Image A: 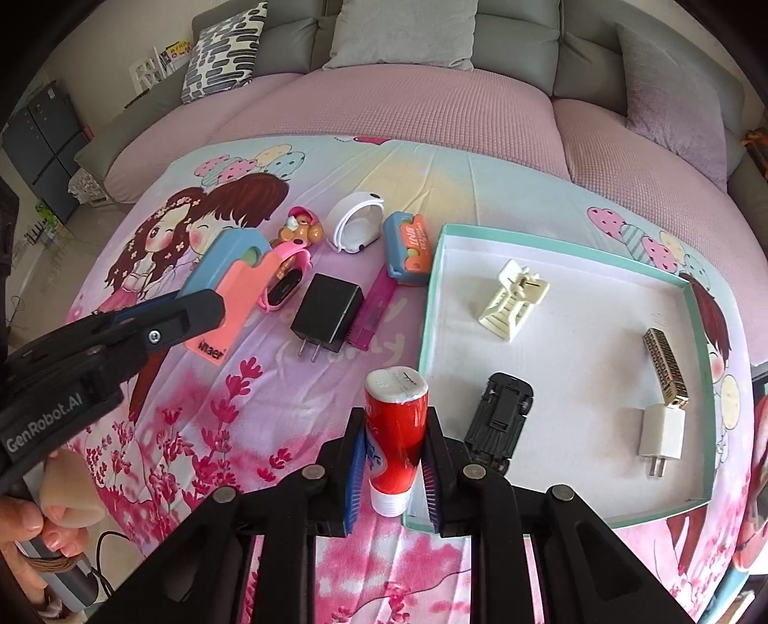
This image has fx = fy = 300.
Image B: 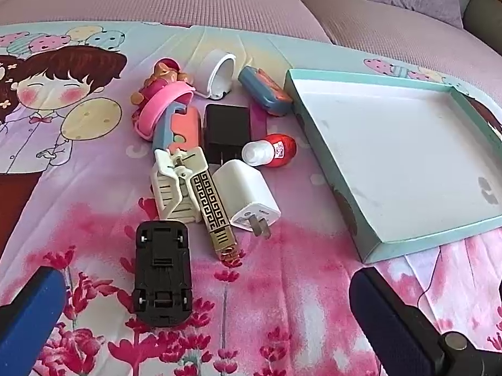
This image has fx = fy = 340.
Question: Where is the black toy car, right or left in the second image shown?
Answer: left

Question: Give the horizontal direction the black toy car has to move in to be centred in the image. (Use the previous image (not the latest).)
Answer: left

